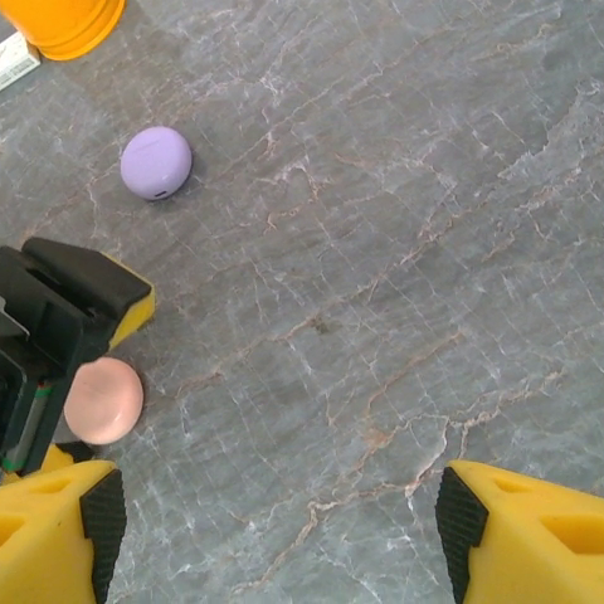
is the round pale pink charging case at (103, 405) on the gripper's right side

nope

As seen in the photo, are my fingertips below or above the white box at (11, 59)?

The fingertips appear below the white box at (11, 59) in the photo.

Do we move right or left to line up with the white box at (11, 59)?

The answer is left.

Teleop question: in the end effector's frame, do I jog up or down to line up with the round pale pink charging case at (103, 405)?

Go down.

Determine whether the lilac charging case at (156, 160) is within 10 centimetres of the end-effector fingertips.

nope

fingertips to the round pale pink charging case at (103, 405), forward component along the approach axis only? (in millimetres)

Looks like 157 millimetres.

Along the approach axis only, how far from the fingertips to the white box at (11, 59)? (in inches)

Roughly 15.0 inches.

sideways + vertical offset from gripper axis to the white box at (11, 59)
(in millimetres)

Move 221 millimetres left and 73 millimetres up.

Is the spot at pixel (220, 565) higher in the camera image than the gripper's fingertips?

Nope.

